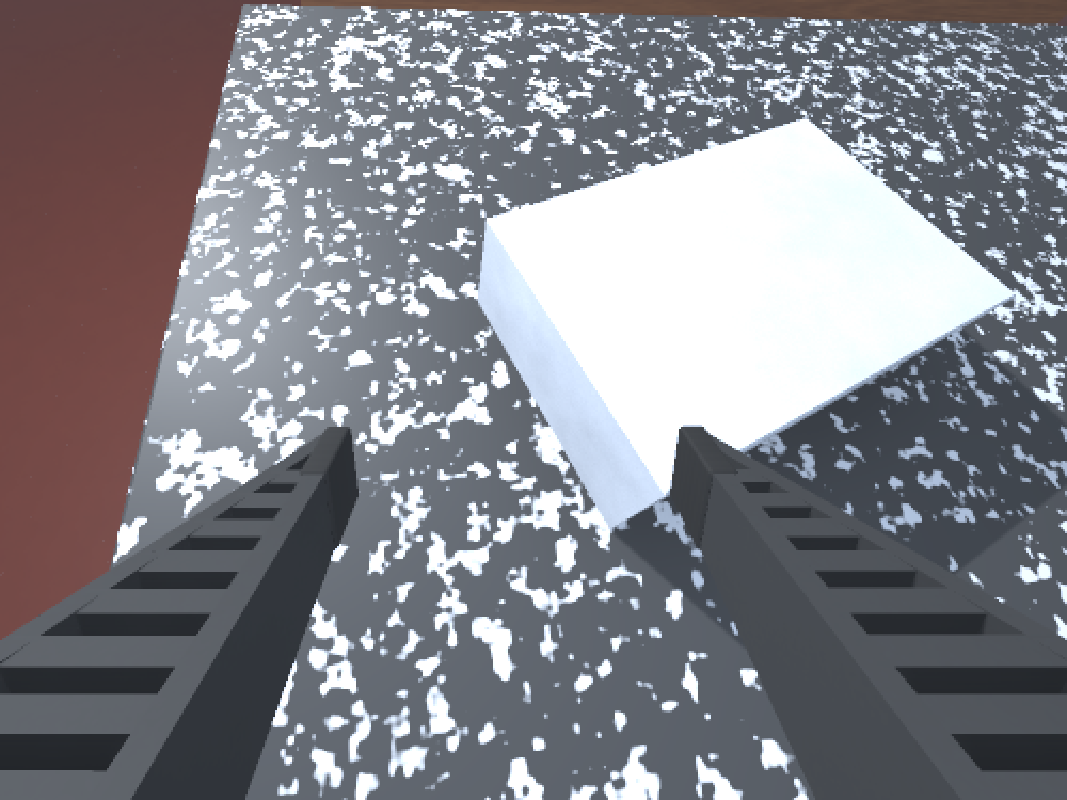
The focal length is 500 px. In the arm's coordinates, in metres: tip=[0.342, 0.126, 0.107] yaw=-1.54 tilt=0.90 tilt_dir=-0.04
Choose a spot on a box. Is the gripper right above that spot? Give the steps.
Box: at (715, 301)
Spot straight below the gripper: (486, 526)
Gap right in the picture ≈ 0.069 m
Gap up in the picture ≈ 0.060 m
Picture right, in the arm's axes = (cos(yaw), sin(yaw)) = (cos(-1.54), sin(-1.54)) = (0.031, -1.000)
Picture up, in the arm's axes = (-sin(yaw), cos(yaw)) = (1.000, 0.031)
Move = gap right × picture right + gap up × picture up = 0.069 × (0.031, -1.000) + 0.060 × (1.000, 0.031) = (0.062, -0.067) m
New position = tip + move = (0.342, 0.126) + (0.062, -0.067) = (0.404, 0.059) m
Distance to move = √(0.062² + (-0.067)²) = 0.091 m
Lined up (within 0.02 m)? 0.091 ≥ 0.02, so no
